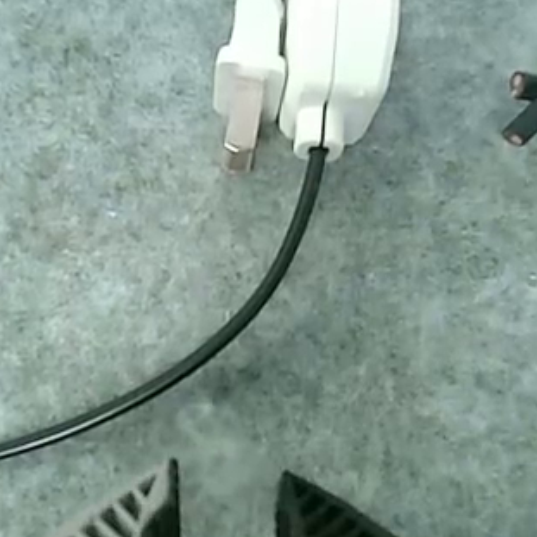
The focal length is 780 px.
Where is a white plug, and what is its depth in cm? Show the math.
Pixel: (249, 83)
Endpoints: (220, 53), (281, 54)
Size in pixels = sqrt((281 - 220)^2 + (54 - 53)^2) = 61 px
Real size ≈ 1.1 cm
Depth = focal length * real size / size in pixels = 780 * 1.1 / 61 = 14.1 cm
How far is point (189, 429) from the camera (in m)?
0.14
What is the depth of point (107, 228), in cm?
14.5
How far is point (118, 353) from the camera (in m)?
0.14
